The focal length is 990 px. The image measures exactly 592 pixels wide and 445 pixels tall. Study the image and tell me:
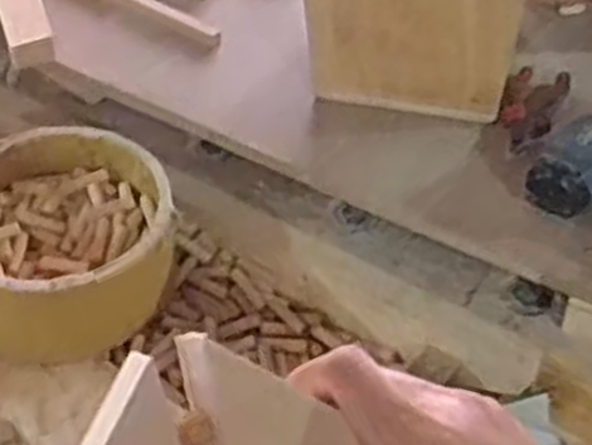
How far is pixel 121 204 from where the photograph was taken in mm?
1017

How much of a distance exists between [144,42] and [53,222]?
0.940 feet

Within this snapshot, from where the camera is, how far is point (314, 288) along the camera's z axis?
1.014 metres

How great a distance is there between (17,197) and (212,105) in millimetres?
249

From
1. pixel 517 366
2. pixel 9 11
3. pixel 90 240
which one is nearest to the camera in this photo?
pixel 517 366

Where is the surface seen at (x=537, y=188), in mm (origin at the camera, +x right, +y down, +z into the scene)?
(218, -31, 890)

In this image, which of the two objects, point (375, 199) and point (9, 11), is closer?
point (375, 199)

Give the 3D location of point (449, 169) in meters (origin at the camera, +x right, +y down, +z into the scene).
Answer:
(0.148, -0.051, 0.957)

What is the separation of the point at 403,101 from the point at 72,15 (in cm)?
45.2

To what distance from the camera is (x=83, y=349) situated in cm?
95.2

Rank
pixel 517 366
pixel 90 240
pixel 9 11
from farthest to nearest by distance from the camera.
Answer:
pixel 9 11
pixel 90 240
pixel 517 366

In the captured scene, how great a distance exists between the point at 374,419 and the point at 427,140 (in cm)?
64.2

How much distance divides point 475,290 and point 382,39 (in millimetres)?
265

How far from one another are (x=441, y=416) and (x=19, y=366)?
65.0 centimetres

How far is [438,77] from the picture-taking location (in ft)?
3.279

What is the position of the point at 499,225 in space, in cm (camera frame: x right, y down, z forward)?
(18.5, 0.2, 90.2)

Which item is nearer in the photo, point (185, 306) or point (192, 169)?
point (185, 306)

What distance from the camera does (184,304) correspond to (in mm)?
1008

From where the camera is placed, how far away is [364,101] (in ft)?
3.411

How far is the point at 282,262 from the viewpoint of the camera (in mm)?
1027

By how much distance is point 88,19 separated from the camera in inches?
47.79

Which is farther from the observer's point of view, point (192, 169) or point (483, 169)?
point (192, 169)

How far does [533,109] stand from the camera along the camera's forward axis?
1.033 m
